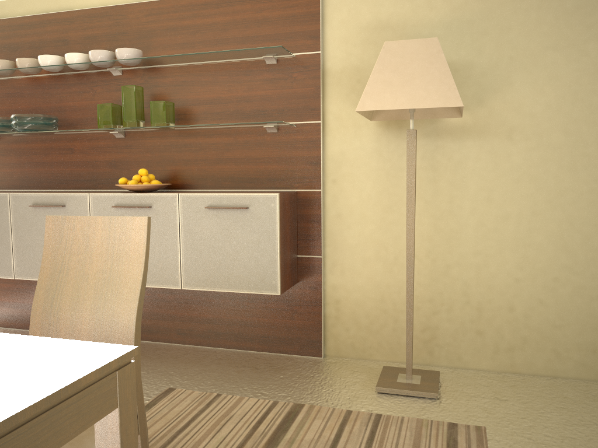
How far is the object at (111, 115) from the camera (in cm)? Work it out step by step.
Opposite edges: (109, 103), (109, 128)
Actual size ≈ 16.1 cm
Size in the image = 128 − 103 = 25 px
Focal length ≈ 520 px
Depth = focal length × actual size / size in the image = 520 × 16.1 / 25 = 334.9 cm
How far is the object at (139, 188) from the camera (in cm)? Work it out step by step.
Opposite edges: (115, 185), (170, 184)
Actual size ≈ 34.9 cm
Size in the image = √((170 − 115)² + (185 − 184)²) = 55 px
Depth = focal length × actual size / size in the image = 520 × 34.9 / 55 = 330.0 cm
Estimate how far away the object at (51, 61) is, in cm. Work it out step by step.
Opposite edges: (38, 61), (64, 58)
Actual size ≈ 17.3 cm
Size in the image = √((64 − 38)² + (61 − 58)²) = 26 px
Depth = focal length × actual size / size in the image = 520 × 17.3 / 26 = 346.0 cm
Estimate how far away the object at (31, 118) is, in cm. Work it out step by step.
Opposite edges: (10, 118), (57, 118)
Actual size ≈ 31.5 cm
Size in the image = 57 − 10 = 47 px
Depth = focal length × actual size / size in the image = 520 × 31.5 / 47 = 348.5 cm
